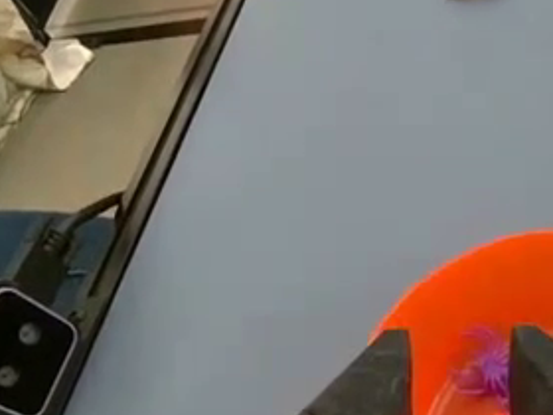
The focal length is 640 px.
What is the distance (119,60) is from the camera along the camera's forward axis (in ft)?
7.138

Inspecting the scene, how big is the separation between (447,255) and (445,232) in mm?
12

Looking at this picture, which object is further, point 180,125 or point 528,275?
point 180,125

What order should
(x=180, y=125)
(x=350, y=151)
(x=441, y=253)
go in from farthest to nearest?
(x=180, y=125) → (x=350, y=151) → (x=441, y=253)

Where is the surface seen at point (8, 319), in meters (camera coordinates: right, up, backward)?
(-0.100, -0.043, -0.263)

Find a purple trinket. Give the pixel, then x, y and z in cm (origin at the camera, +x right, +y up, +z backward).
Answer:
[482,372], at (6.9, -5.5, -20.5)

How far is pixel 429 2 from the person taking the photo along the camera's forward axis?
348 millimetres

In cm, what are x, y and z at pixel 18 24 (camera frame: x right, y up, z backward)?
(-76.7, 55.1, -217.6)

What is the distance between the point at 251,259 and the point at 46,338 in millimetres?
88

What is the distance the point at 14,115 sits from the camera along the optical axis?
2.203 m

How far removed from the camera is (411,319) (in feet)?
0.643

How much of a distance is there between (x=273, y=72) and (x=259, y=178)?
0.254ft

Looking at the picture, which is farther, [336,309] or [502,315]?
[336,309]

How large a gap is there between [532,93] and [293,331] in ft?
0.492

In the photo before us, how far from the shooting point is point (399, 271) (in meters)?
0.254

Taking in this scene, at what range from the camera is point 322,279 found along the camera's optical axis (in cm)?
26.8

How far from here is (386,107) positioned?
0.314 meters

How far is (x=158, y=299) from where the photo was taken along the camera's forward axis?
0.301 m
